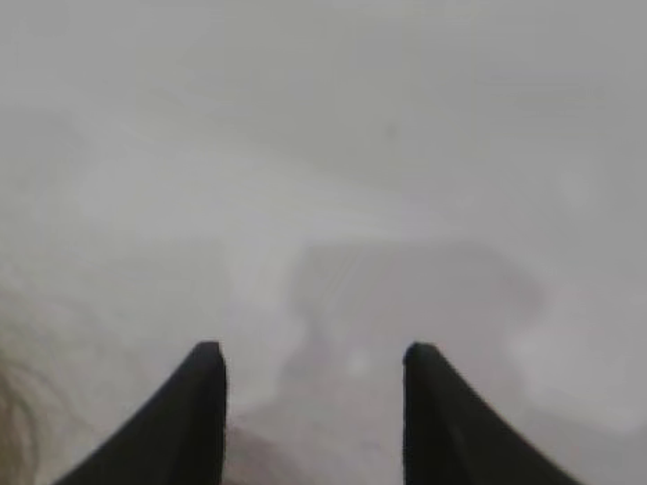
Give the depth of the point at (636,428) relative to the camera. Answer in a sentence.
From the lens, the point at (636,428) is about 226 millimeters away.
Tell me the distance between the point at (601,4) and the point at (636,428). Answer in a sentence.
Going straight from the point at (601,4) to the point at (636,428) covers 145 millimeters.
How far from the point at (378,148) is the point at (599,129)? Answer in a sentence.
A straight line from the point at (599,129) to the point at (378,148) would be 75 millimeters long.
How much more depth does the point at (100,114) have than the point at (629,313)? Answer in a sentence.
From the viewpoint, the point at (100,114) is farther than the point at (629,313) by approximately 39 millimeters.
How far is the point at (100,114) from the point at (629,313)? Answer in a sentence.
distance from the point at (100,114) to the point at (629,313) is roughly 201 millimeters
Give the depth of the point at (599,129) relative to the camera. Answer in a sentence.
The point at (599,129) sits 245 millimeters from the camera.
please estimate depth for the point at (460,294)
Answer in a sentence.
The point at (460,294) has a depth from the camera of 240 millimeters.
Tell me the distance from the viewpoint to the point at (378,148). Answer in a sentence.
The point at (378,148) has a depth from the camera of 254 millimeters.
